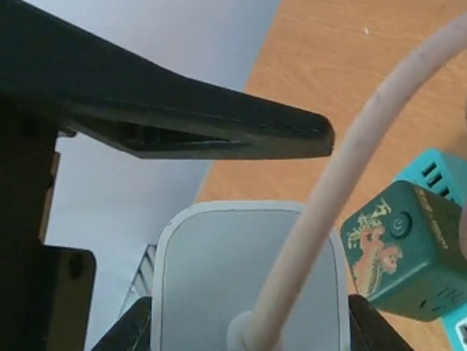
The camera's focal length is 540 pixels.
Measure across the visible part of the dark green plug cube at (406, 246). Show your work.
Physical size: about 7.5 cm
Opposite edges: (377, 195), (445, 312)
Size in the image = sqrt((445 - 377)^2 + (312 - 195)^2) = 135 px
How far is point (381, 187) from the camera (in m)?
0.435
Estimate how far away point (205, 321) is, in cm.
7.3
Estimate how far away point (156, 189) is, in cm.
78.8
